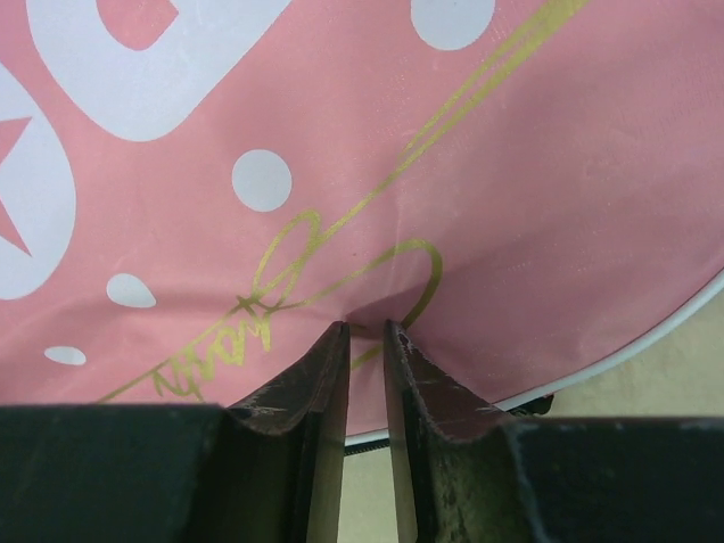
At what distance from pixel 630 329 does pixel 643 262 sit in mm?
23

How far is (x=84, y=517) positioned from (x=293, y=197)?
0.126 m

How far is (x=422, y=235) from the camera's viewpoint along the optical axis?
0.143 m

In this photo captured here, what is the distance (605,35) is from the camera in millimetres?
117

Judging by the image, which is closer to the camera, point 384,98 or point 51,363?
point 384,98

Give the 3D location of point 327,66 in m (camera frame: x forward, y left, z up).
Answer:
(0.135, 0.010, 0.061)

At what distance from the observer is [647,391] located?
149 mm

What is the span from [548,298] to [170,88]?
0.143 meters

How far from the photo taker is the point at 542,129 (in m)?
0.129

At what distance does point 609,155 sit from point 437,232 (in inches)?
2.14

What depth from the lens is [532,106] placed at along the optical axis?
0.127 m

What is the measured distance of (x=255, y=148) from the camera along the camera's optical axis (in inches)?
5.85

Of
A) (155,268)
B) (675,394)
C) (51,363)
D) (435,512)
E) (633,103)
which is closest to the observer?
(435,512)

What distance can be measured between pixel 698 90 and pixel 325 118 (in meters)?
0.103

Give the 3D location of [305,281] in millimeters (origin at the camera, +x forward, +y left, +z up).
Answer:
(156, 19, -4)

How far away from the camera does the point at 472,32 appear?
124 mm

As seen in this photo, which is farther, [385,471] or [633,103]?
[385,471]

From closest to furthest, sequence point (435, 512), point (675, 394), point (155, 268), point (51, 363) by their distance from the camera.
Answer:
point (435, 512) < point (675, 394) < point (155, 268) < point (51, 363)

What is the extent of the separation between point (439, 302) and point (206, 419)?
0.124 meters

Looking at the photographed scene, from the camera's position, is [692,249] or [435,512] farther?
[692,249]

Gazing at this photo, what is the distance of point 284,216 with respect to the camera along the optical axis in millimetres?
152

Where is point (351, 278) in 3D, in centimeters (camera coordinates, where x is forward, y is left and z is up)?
(15.2, 0.4, -0.2)

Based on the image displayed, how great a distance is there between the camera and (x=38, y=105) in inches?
6.39
